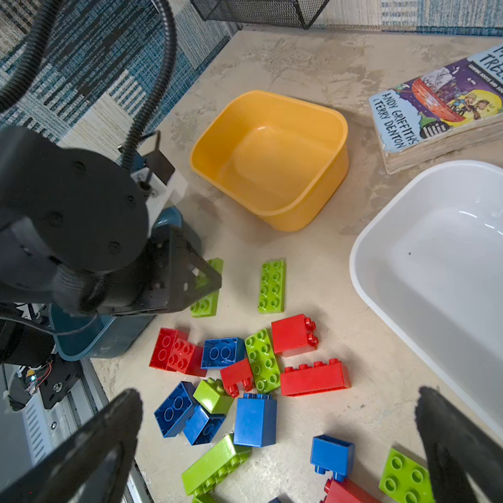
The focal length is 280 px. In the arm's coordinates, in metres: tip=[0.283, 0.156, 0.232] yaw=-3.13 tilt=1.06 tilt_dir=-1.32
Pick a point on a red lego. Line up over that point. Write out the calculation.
Red lego: pixel (324, 378)
Spot straight below the gripper: (369, 427)
Error right in the picture ≈ -0.033 m
Error up in the picture ≈ 0.038 m
Picture right, in the arm's axes = (cos(yaw), sin(yaw)) = (cos(-3.13), sin(-3.13)) = (-1.000, -0.012)
Picture up, in the arm's axes = (-sin(yaw), cos(yaw)) = (0.012, -1.000)
Move = error right × picture right + error up × picture up = -0.033 × (-1.000, -0.012) + 0.038 × (0.012, -1.000) = (0.033, -0.038) m
Goal = tip + move = (0.283, 0.156) + (0.033, -0.038) = (0.316, 0.118) m
Length of the move = √(0.033² + (-0.038)²) = 0.050 m
Lined up before moving (within 0.02 m)? 0.050 ≥ 0.02, so no
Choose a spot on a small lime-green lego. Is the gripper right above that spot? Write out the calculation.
Small lime-green lego: pixel (273, 269)
Spot straight below the gripper: (369, 427)
Error right in the picture ≈ -0.098 m
Error up in the picture ≈ 0.171 m
Picture right, in the arm's axes = (cos(yaw), sin(yaw)) = (cos(-3.13), sin(-3.13)) = (-1.000, -0.012)
Picture up, in the arm's axes = (-sin(yaw), cos(yaw)) = (0.012, -1.000)
Move = error right × picture right + error up × picture up = -0.098 × (-1.000, -0.012) + 0.171 × (0.012, -1.000) = (0.100, -0.170) m
Goal = tip + move = (0.283, 0.156) + (0.100, -0.170) = (0.383, -0.014) m
Length of the move = √(0.100² + (-0.170)²) = 0.197 m
Lined up (within 0.02 m)? 0.197 ≥ 0.02, so no
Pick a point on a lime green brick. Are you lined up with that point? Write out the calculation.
Lime green brick: pixel (263, 360)
Spot straight below the gripper: (369, 427)
Error right in the picture ≈ -0.108 m
Error up in the picture ≈ 0.062 m
Picture right, in the arm's axes = (cos(yaw), sin(yaw)) = (cos(-3.13), sin(-3.13)) = (-1.000, -0.012)
Picture up, in the arm's axes = (-sin(yaw), cos(yaw)) = (0.012, -1.000)
Move = error right × picture right + error up × picture up = -0.108 × (-1.000, -0.012) + 0.062 × (0.012, -1.000) = (0.109, -0.061) m
Goal = tip + move = (0.283, 0.156) + (0.109, -0.061) = (0.392, 0.095) m
Length of the move = √(0.109² + (-0.061)²) = 0.125 m
Lined up (within 0.02 m)? 0.125 ≥ 0.02, so no
